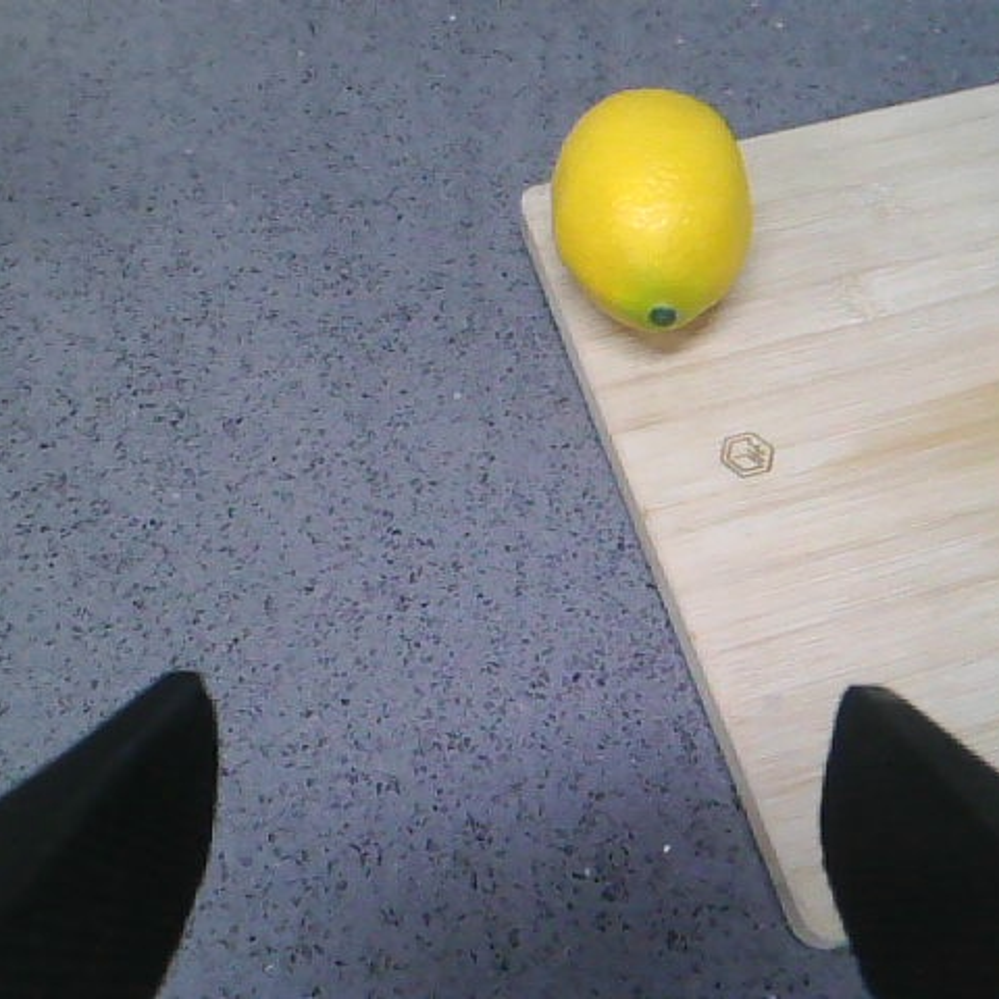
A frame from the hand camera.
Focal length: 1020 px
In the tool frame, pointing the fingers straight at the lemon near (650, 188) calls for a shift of 4.0 centimeters to the right and 3.9 centimeters up.
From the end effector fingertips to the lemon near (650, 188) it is 22.9 centimeters.
